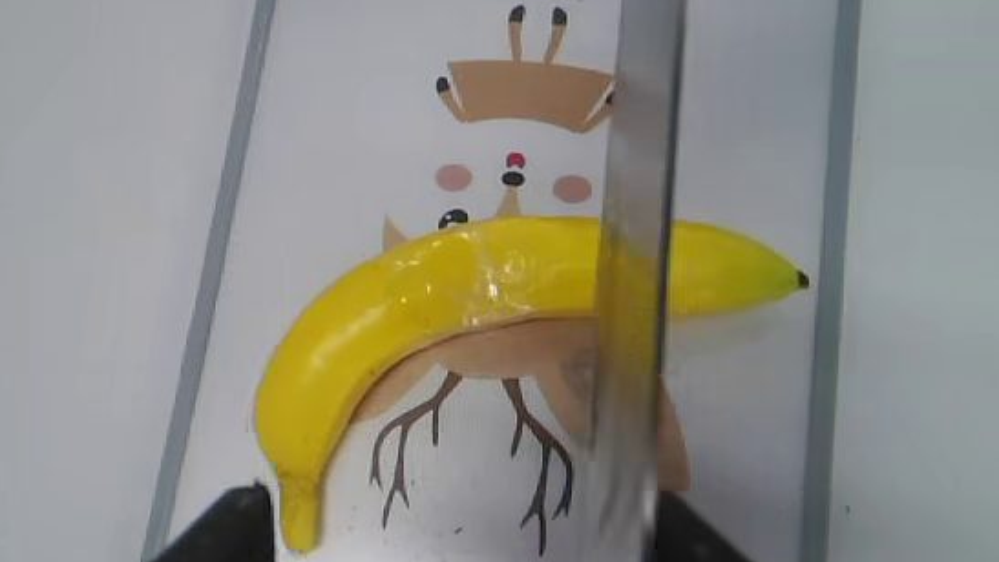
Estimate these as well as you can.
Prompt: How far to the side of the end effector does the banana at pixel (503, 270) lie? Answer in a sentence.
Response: Measured left/right from the fingertips, the banana at pixel (503, 270) sits 21 mm right.

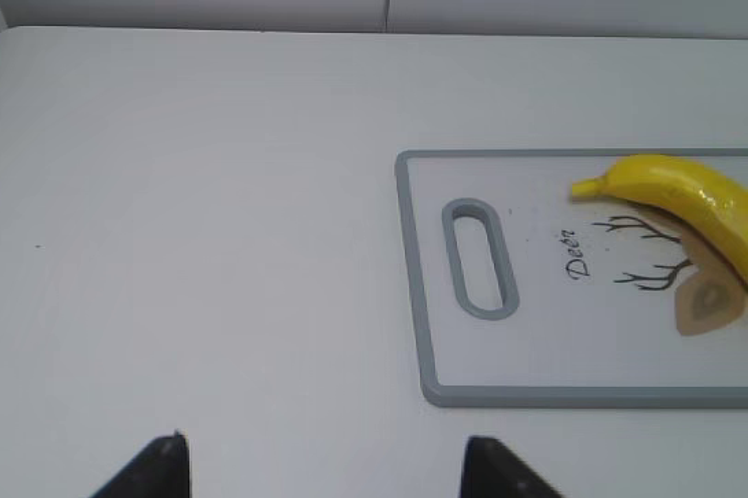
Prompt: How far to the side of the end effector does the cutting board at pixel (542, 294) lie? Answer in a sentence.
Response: Measured left/right from the fingertips, the cutting board at pixel (542, 294) sits 144 mm right.

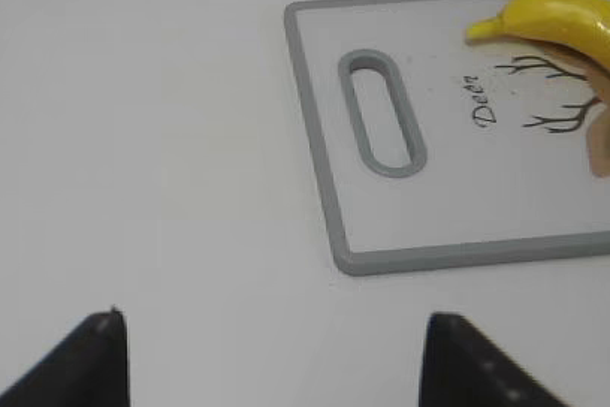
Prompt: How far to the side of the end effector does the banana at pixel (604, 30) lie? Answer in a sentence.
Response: Measured left/right from the fingertips, the banana at pixel (604, 30) sits 212 mm right.

